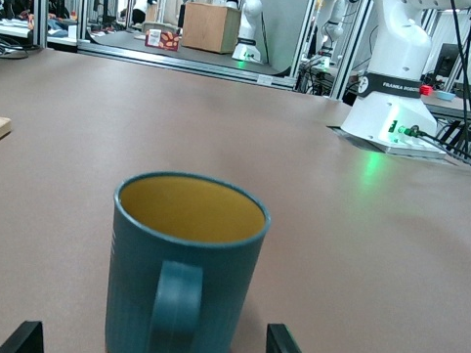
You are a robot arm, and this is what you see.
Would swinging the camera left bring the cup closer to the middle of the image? yes
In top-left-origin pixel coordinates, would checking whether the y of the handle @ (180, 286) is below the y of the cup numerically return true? yes
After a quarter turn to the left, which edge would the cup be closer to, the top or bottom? bottom
